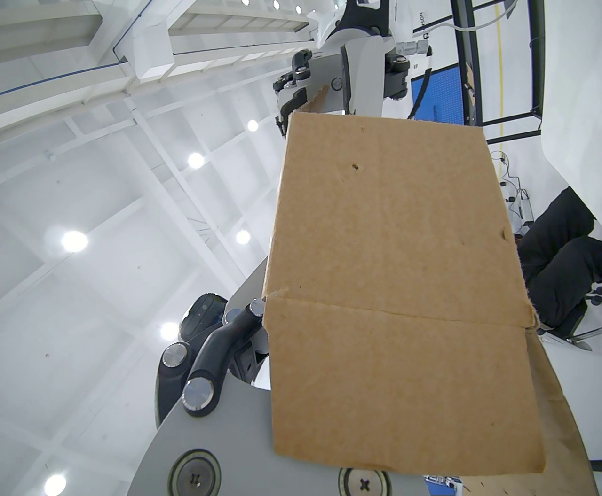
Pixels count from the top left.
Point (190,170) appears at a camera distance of 455 cm.
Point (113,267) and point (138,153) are 201 cm apart.
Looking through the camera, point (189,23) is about 413 cm away.
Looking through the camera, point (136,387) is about 399 cm away.
